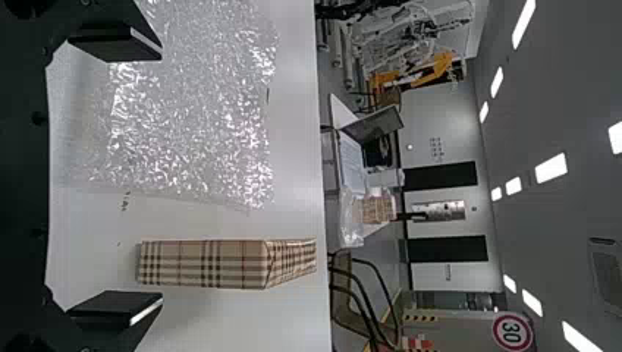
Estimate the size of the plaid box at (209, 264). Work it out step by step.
Actual size ≈ 14.2 cm
Edges: (137, 264), (316, 264)
Apparent size = 316 − 137 = 179 px
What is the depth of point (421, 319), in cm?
748.8
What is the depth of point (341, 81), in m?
4.398
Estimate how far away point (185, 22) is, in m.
0.302
